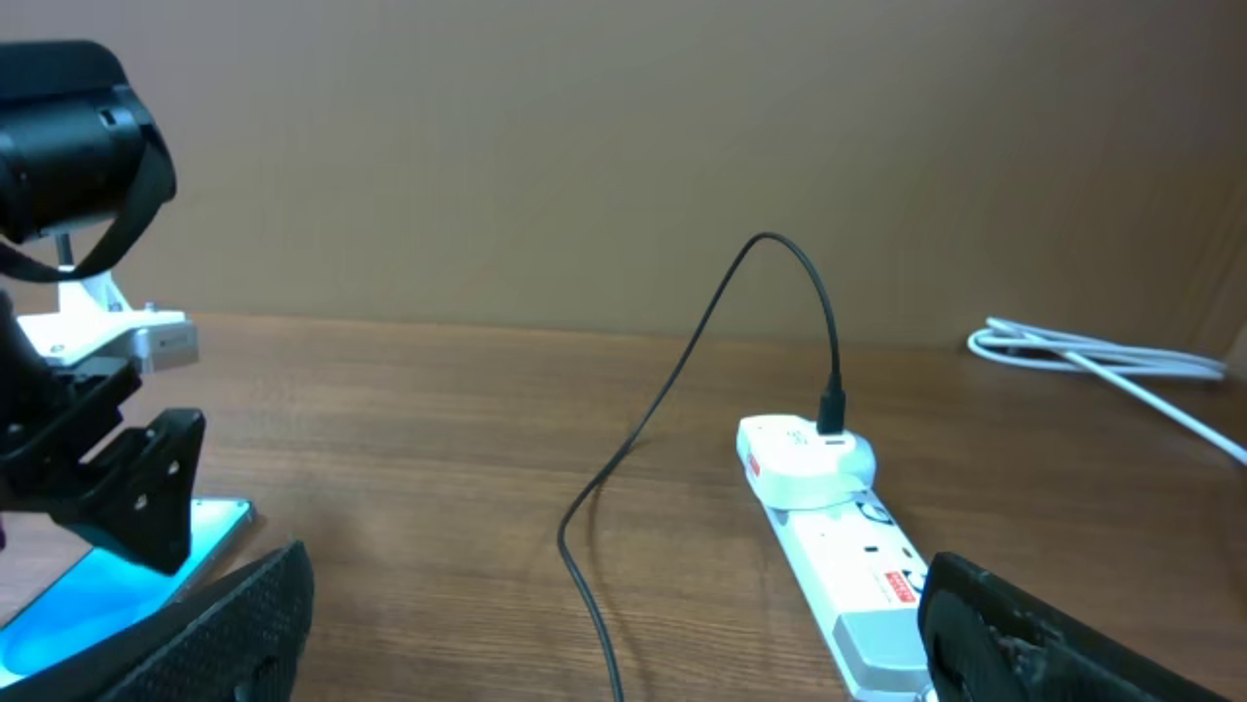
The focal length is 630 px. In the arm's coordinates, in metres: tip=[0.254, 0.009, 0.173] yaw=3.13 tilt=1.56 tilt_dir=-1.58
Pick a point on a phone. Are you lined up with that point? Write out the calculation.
Phone: at (110, 593)
Spot straight below the gripper: below the picture
Error right in the picture ~ -0.254 m
Error up in the picture ~ 0.164 m
Picture right, in the arm's axes = (cos(yaw), sin(yaw)) = (cos(3.13), sin(3.13)) = (-1.000, 0.012)
Picture up, in the arm's axes = (-sin(yaw), cos(yaw)) = (-0.012, -1.000)
Move = error right * picture right + error up * picture up = -0.254 * (-1.000, 0.012) + 0.164 * (-0.012, -1.000) = (0.252, -0.167) m
New position = tip + move = (0.254, 0.009) + (0.252, -0.167) = (0.506, -0.158) m
Distance to move = sqrt(0.252**2 + (-0.167)**2) = 0.302 m
Lined up (within 0.02 m)? 0.302 >= 0.02, so no
